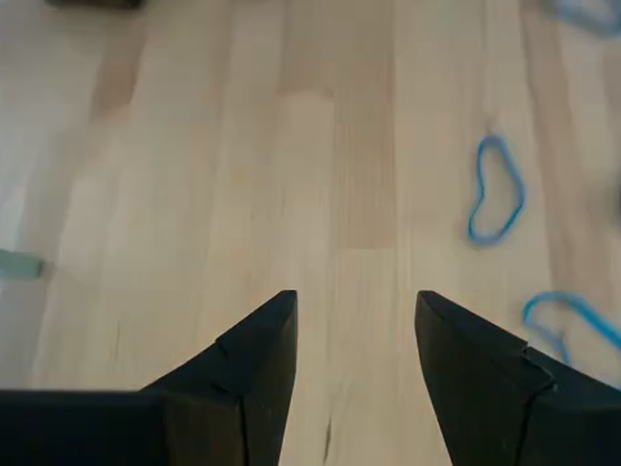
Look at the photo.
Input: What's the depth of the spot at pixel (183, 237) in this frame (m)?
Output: roughly 0.328 metres
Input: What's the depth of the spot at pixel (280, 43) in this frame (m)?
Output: roughly 0.361 metres
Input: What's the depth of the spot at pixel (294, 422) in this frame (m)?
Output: roughly 0.266 metres
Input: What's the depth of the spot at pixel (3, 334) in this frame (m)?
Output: roughly 0.343 metres
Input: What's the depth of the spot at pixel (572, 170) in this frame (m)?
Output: roughly 0.269 metres
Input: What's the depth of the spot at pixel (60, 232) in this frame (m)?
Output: roughly 0.360 metres
